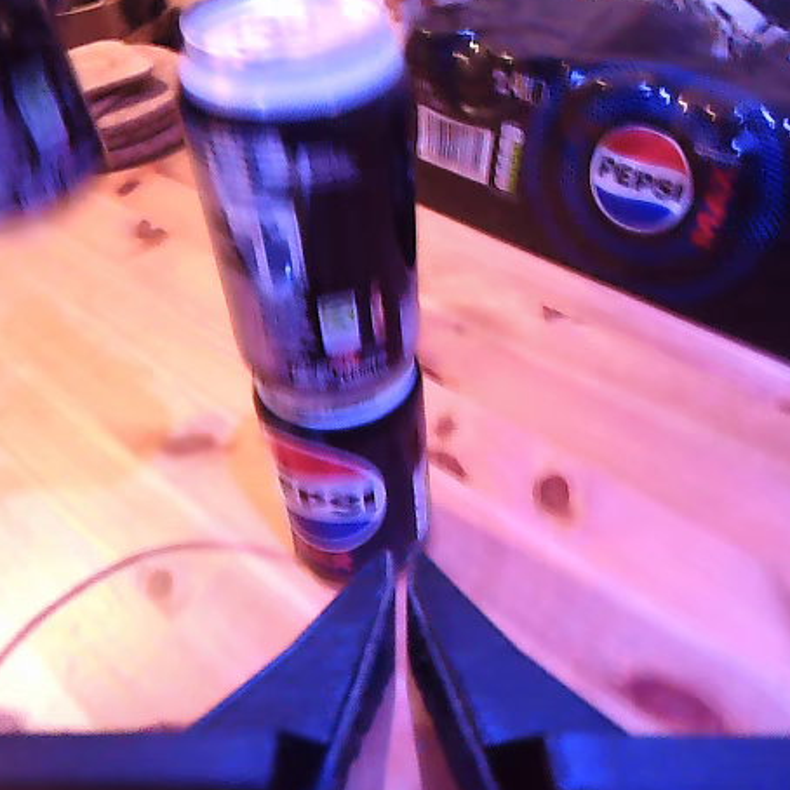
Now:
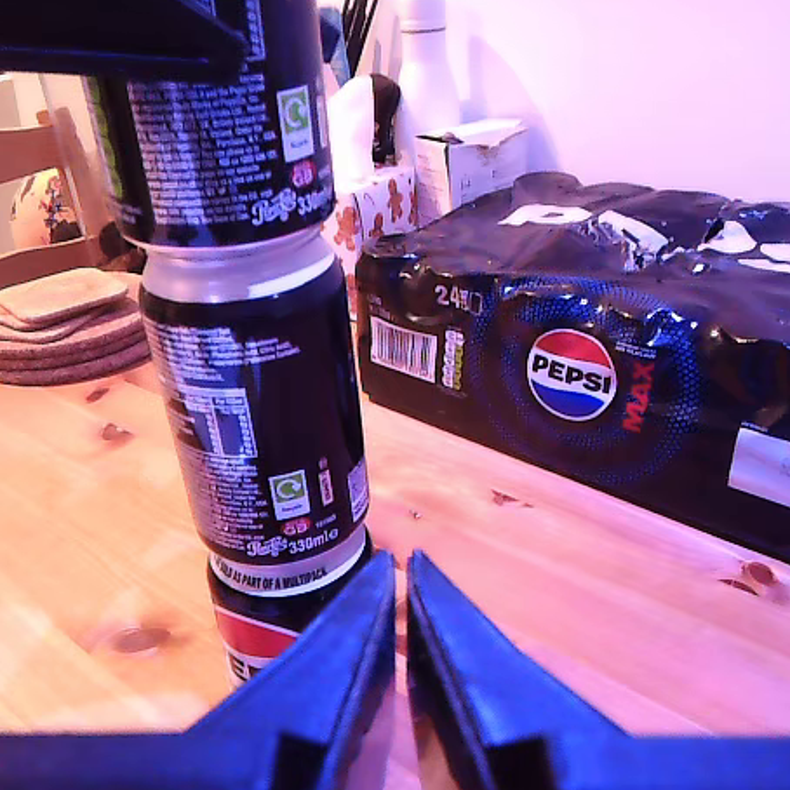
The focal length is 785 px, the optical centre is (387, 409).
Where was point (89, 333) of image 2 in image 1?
[115, 117]
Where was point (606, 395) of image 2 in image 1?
[677, 206]
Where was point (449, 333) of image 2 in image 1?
[506, 128]
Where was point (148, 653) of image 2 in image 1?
[196, 458]
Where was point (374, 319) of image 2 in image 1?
[424, 109]
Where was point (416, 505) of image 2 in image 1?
[460, 318]
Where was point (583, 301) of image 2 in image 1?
[663, 94]
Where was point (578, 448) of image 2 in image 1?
[639, 262]
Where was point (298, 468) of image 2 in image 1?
[350, 302]
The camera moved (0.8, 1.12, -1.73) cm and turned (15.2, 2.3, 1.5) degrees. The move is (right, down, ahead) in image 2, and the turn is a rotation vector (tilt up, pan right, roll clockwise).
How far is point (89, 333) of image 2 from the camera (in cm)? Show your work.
In image 1: (115, 117)
Lens distortion: small
With the camera's turn undone = (115, 117) rotated by (-15.2, -2.3, -1.5) degrees = (92, 342)
Shift in y = 342 - 333 = 9 px, too small to triangulate
Estimated depth: about 67.8 cm
